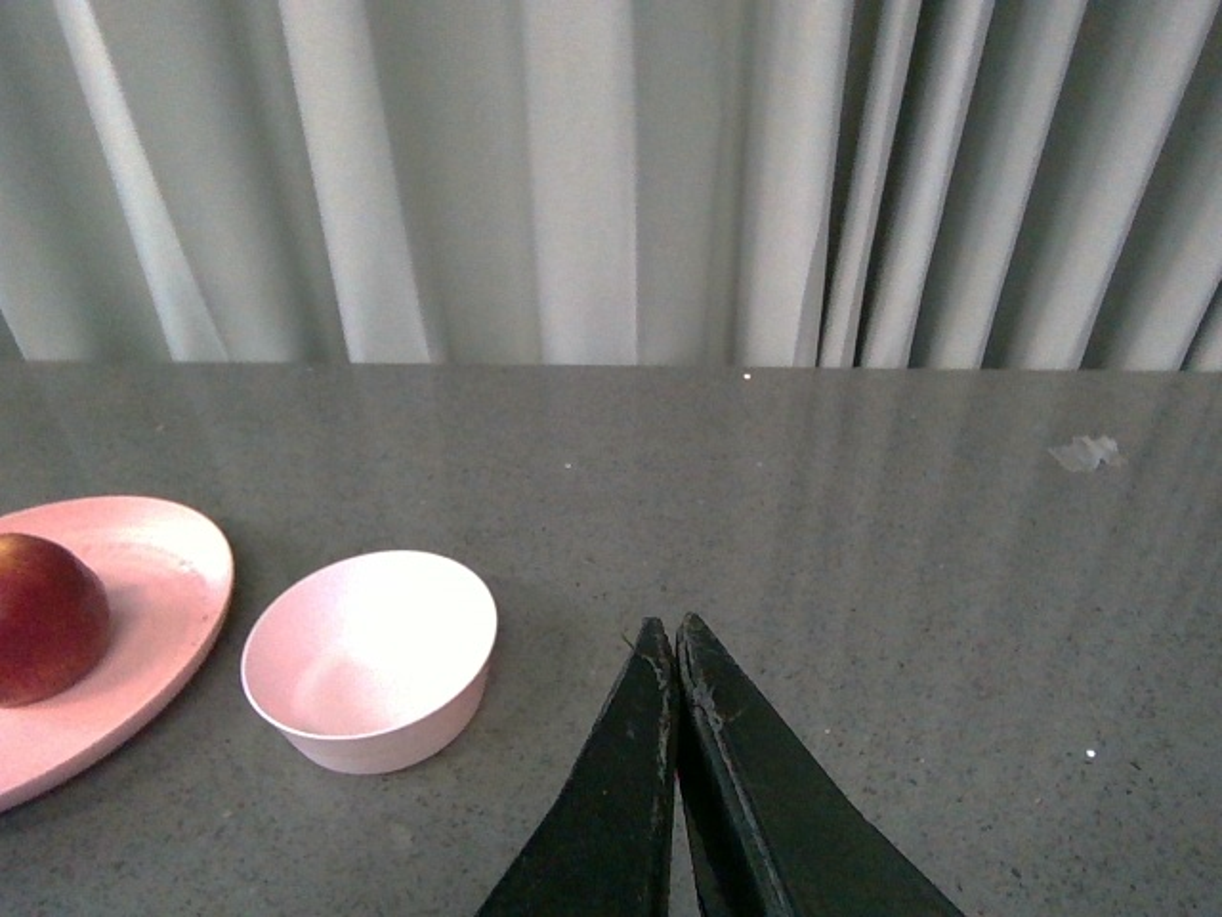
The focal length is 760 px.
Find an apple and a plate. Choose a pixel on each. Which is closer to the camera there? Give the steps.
Apple: pixel (52, 600), depth ≈ 37.2 cm
Plate: pixel (159, 554), depth ≈ 47.4 cm
Compare the depths: 37.2 < 47.4
Answer: apple
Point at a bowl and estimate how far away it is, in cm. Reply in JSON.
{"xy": [367, 660], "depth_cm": 40.3}
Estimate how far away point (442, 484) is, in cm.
55.3
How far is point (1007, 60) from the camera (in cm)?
54.5
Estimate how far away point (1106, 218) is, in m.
0.60
